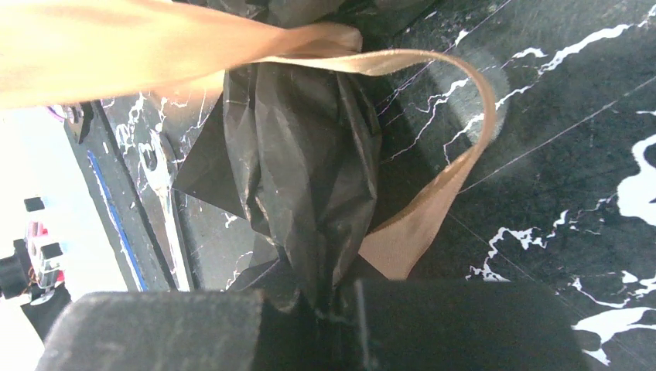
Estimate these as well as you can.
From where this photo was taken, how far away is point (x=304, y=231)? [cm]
7.5 centimeters
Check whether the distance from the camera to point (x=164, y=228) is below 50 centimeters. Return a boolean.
True
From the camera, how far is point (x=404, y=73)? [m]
0.115 meters
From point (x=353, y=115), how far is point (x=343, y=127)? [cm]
0.6 centimeters
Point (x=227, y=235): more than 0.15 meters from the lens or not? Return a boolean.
True
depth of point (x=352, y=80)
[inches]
3.9 inches
